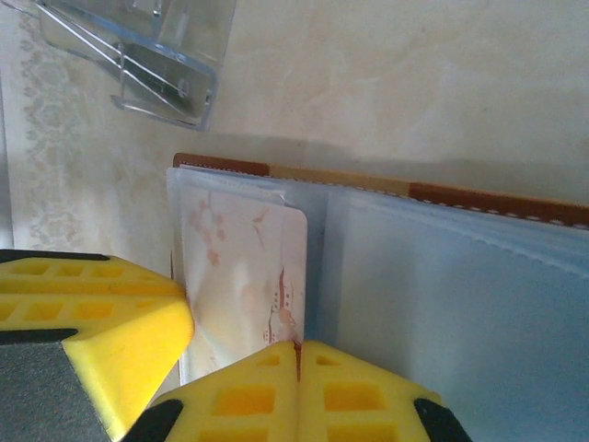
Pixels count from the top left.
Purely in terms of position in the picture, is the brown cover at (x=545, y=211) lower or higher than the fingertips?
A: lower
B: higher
B

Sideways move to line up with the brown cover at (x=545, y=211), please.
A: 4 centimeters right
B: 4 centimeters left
A

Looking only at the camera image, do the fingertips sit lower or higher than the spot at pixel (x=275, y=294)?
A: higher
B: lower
B

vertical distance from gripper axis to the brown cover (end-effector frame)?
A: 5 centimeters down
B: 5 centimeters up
B

